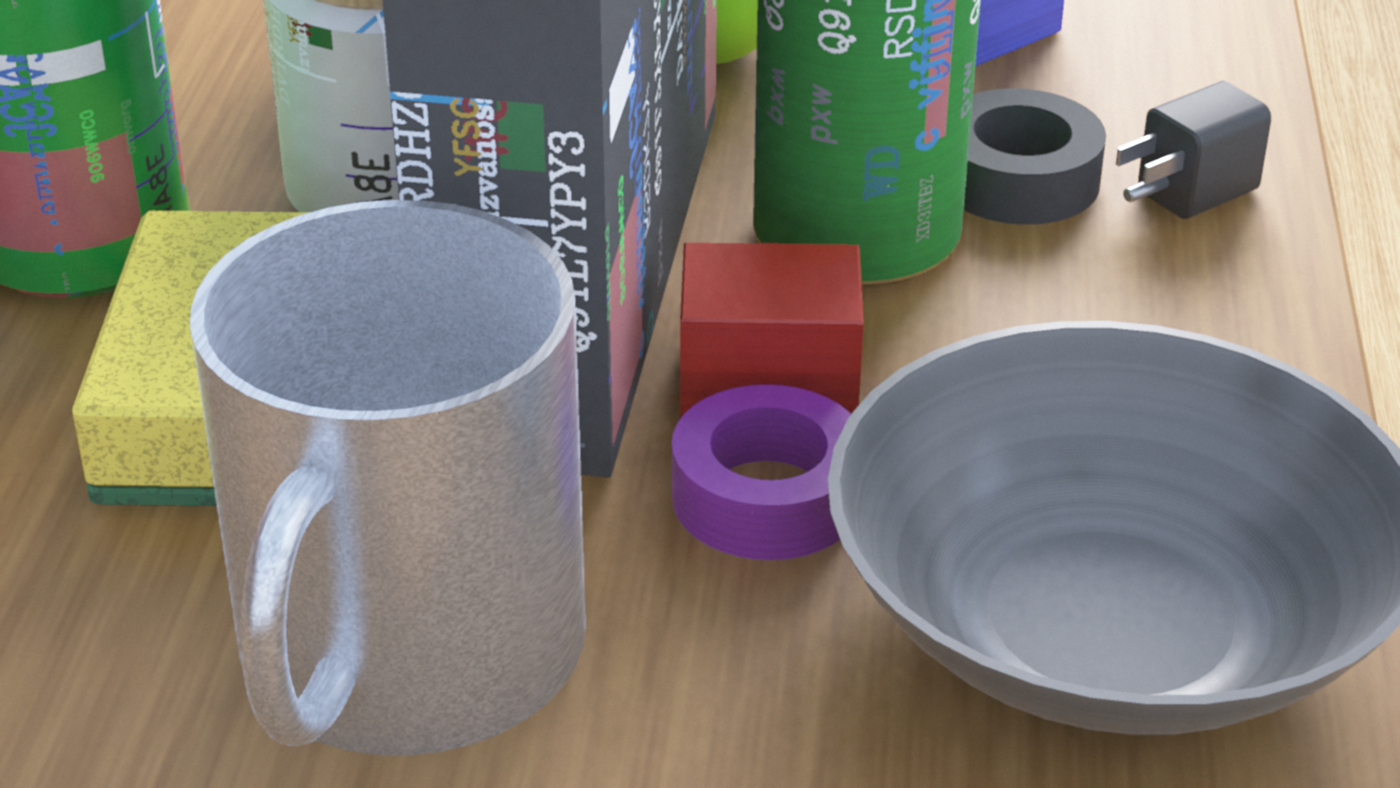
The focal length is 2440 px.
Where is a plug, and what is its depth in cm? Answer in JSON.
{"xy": [1200, 150], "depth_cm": 76.7}
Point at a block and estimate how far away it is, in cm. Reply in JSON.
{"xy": [771, 319], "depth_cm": 67.8}
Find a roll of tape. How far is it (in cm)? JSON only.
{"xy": [1049, 161], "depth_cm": 77.8}
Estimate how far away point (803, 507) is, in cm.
64.3
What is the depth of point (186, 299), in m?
0.690
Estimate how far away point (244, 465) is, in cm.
55.4
